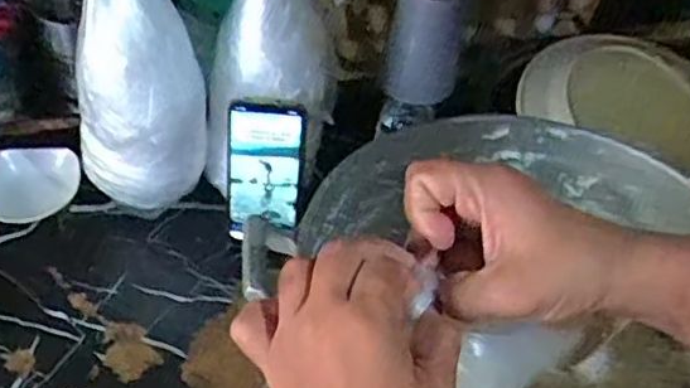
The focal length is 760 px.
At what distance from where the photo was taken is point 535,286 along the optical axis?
35.5cm

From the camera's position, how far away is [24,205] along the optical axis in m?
0.821

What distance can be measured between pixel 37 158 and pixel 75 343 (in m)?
0.226

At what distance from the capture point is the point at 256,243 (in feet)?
1.835

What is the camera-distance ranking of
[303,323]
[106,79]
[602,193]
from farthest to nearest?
[602,193] → [106,79] → [303,323]

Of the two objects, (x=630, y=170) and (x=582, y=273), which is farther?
(x=630, y=170)

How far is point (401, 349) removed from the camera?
1.117 feet

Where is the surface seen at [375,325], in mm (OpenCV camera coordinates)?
(13, 58, 338)

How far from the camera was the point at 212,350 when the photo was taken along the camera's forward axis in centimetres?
70.4

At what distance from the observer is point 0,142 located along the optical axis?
0.819m

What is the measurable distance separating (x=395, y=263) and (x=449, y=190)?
0.146 ft

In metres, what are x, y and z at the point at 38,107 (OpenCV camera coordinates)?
(-0.335, -0.096, 0.808)

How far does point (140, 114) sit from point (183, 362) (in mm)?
240

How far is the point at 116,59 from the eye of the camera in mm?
662

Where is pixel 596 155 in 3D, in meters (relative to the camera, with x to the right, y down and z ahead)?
(0.213, -0.031, 0.703)

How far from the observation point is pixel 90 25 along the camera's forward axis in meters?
0.640

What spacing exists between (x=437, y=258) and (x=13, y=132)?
61.5 cm

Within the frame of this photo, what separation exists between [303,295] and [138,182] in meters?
0.464

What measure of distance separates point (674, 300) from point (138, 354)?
50.2cm

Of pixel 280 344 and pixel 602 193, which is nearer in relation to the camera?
pixel 280 344

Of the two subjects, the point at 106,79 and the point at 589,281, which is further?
the point at 106,79

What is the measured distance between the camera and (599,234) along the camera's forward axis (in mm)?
357

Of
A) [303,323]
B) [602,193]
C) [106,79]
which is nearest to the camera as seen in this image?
[303,323]
